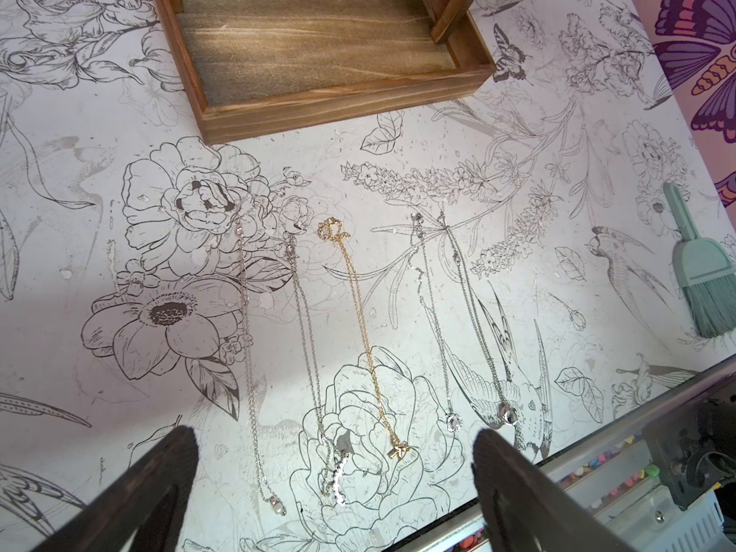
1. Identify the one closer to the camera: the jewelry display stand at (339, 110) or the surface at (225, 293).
The surface at (225, 293) is nearer the lens.
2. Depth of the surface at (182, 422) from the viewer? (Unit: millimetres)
192 millimetres from the camera.
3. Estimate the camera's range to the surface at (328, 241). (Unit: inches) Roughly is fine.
Roughly 10 inches from the viewpoint.
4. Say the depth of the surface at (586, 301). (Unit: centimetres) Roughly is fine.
37 centimetres or so.
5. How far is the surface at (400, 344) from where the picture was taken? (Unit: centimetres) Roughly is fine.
It's about 27 centimetres away.
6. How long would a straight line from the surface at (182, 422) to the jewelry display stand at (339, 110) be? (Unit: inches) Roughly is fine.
Straight line: 10 inches.
